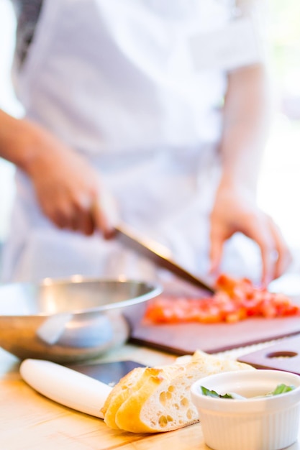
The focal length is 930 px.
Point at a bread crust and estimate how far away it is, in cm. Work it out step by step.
Position in the image: (162, 394)
Edge pixels: (104, 421), (245, 364)
Apparent size = √((245 − 104)² + (421 − 364)²) = 152 px
Real size ≈ 13.0 cm
Distance = focal length × real size ÷ apparent size = 930 × 13.0 ÷ 152 = 79.5 cm
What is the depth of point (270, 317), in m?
1.125
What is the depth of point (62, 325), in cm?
94.3
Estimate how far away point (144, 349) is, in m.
1.040
